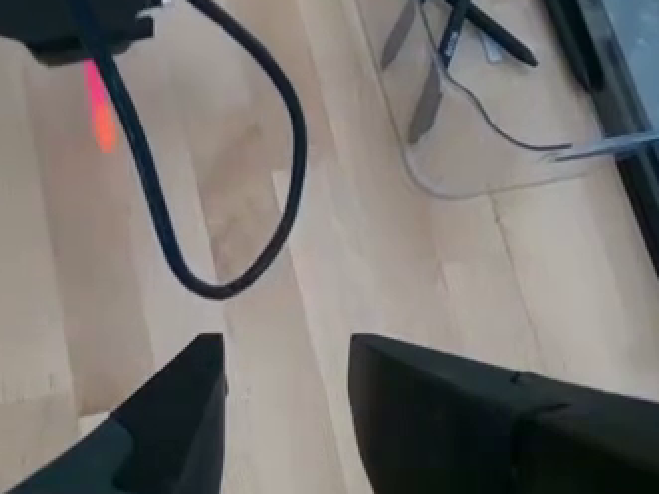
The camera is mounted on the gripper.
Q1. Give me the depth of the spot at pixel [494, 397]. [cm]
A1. I'd estimate 7.3 centimetres.

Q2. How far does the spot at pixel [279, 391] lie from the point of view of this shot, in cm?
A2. I'd say 38.3 centimetres.

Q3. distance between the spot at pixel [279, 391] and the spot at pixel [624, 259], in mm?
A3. Roughly 256 millimetres in a straight line.

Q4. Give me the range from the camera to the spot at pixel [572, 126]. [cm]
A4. Its depth is about 49.1 centimetres.

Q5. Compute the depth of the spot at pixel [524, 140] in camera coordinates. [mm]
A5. Close to 477 millimetres.

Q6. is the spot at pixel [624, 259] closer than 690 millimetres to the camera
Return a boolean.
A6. True

